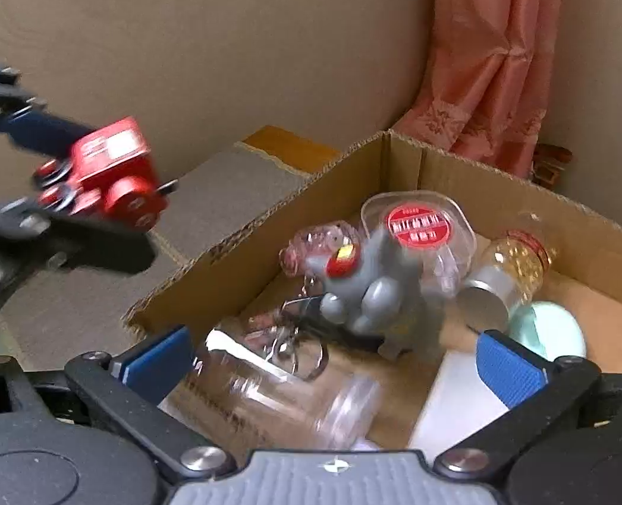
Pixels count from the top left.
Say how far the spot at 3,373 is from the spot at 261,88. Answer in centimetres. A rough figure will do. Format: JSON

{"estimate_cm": 52}

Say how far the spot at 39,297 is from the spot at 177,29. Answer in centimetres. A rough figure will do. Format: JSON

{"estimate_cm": 29}

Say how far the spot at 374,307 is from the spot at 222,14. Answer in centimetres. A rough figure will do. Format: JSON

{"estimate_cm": 39}

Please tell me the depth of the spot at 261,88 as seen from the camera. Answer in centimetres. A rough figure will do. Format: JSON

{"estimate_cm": 54}

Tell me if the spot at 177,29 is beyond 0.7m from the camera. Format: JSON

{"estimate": false}

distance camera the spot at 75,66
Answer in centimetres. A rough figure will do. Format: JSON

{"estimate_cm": 34}

